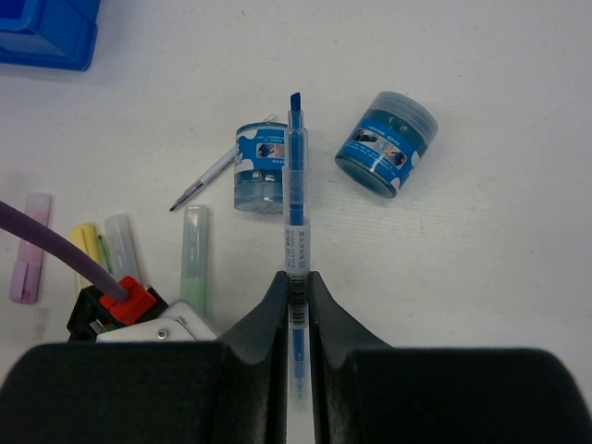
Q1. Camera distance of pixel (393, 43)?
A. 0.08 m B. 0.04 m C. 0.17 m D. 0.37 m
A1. D

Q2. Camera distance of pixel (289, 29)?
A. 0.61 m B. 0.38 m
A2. B

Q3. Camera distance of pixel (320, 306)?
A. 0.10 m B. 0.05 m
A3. A

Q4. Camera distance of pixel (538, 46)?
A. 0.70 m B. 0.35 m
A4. B

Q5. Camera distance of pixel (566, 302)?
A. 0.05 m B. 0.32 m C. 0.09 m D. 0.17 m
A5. B

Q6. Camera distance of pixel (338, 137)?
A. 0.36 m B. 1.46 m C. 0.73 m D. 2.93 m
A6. A

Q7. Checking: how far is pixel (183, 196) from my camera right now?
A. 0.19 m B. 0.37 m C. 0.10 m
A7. B

